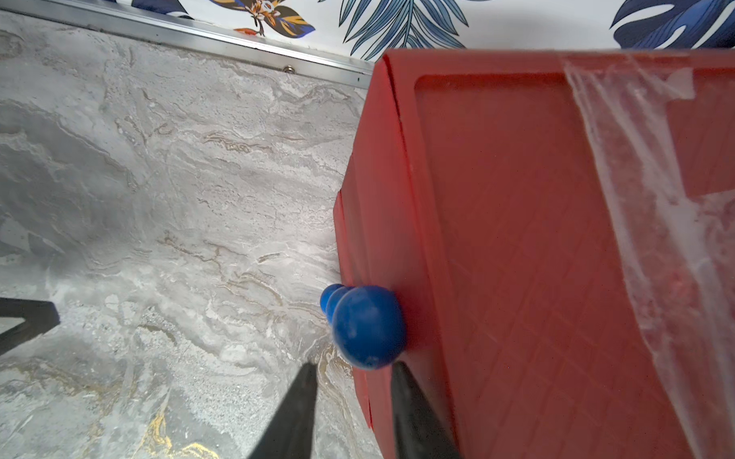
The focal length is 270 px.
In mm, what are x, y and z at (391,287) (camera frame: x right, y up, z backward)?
(10, -23, -117)

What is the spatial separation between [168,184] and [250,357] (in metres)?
0.19

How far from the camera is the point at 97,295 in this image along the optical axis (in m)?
0.25

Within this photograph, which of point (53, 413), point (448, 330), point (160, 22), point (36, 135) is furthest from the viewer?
point (160, 22)

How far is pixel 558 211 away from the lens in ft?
0.33

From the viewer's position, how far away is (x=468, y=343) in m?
0.08

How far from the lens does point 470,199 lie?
3.63 inches

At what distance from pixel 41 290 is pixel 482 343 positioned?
371mm

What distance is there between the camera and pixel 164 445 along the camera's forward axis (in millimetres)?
240

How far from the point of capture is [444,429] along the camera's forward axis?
0.07 metres

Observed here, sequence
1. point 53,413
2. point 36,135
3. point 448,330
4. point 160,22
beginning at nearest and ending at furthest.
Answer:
point 448,330 < point 53,413 < point 36,135 < point 160,22

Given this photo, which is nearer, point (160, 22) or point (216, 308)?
point (216, 308)

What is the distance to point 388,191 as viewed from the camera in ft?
0.36

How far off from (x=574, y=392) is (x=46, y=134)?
45.2 centimetres

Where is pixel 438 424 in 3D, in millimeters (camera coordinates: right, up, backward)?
(18, -47, -72)

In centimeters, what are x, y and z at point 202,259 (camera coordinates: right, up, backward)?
(-17.2, -2.8, -27.3)

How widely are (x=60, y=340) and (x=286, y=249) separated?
21.3 cm

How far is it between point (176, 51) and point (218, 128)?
10.2cm

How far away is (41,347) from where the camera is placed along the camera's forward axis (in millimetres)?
231

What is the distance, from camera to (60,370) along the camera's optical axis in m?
0.23

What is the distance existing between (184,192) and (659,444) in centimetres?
36.1

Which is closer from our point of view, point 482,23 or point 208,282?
point 208,282

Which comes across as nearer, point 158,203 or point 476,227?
point 476,227
